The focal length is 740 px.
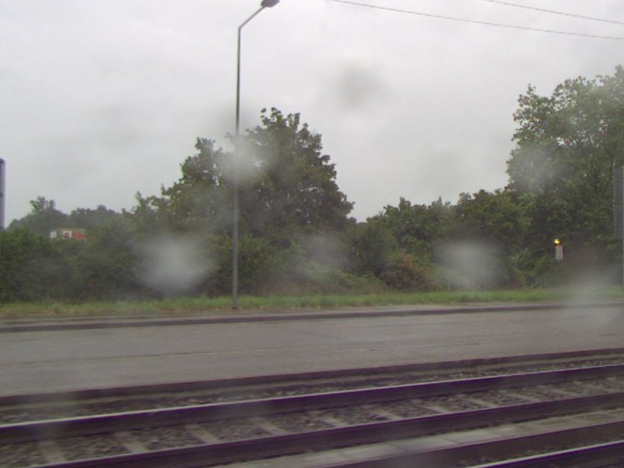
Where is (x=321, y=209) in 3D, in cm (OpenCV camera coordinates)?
(51, -115, 3615)

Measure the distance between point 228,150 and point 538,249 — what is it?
2721 centimetres

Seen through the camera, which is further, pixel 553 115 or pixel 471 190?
pixel 553 115

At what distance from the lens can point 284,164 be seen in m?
33.2

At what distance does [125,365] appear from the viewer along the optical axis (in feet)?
33.5

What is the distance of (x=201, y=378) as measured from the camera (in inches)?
331

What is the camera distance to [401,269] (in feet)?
108

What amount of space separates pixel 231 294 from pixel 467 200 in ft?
67.2

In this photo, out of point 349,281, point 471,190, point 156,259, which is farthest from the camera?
point 471,190

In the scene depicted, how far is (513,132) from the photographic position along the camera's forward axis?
57378 mm

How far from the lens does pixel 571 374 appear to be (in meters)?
9.85

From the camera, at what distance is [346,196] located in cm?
4241

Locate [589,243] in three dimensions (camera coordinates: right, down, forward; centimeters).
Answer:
(1972, 69, 5141)

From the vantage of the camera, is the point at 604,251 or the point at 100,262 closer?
the point at 100,262

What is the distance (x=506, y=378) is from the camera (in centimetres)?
947

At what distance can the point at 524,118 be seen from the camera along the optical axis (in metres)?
56.5

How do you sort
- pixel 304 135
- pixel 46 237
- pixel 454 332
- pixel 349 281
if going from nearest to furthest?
1. pixel 454 332
2. pixel 46 237
3. pixel 349 281
4. pixel 304 135

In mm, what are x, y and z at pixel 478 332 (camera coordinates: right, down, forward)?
(3344, 1910, 14592)

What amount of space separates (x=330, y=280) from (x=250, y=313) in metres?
10.6

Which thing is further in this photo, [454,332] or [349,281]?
[349,281]

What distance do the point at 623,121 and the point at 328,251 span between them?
2832 cm

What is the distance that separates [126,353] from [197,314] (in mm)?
7507

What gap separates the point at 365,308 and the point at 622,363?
1134 cm
